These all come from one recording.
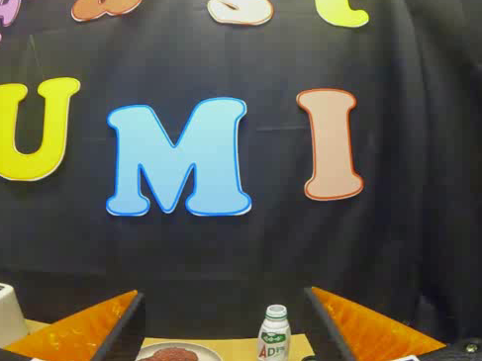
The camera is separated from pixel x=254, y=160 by 72.7 cm.
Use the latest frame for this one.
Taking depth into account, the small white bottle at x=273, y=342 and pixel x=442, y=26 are 96.3 cm apart.
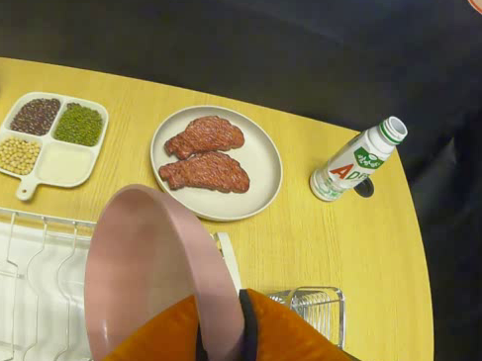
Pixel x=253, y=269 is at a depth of 42.5 cm.
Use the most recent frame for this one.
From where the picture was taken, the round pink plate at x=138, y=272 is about 22.6 cm away.
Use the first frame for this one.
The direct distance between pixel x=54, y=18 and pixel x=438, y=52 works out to 109.1 cm.
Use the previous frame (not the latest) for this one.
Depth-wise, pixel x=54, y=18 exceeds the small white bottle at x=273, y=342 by 20.1 cm.
